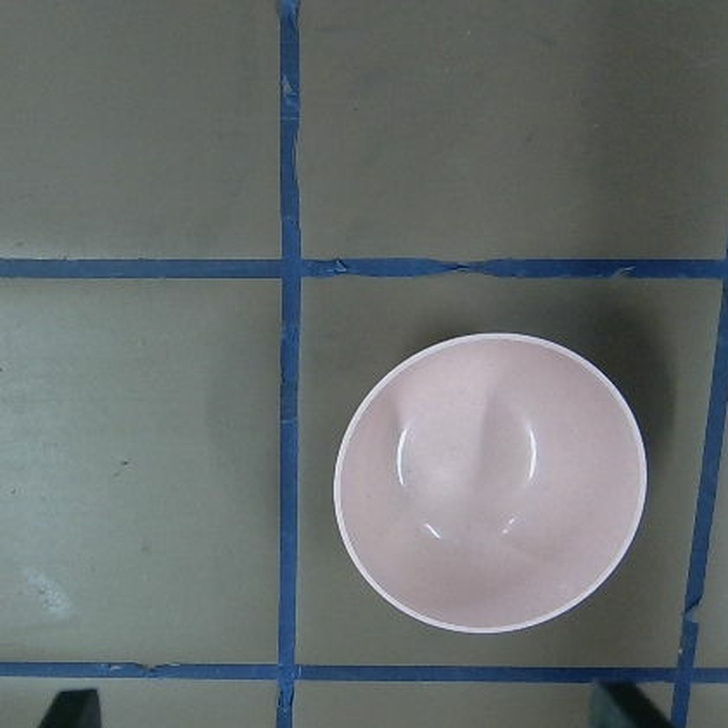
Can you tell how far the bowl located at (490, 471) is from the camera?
About 0.450 m.
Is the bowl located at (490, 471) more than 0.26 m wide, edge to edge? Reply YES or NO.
NO
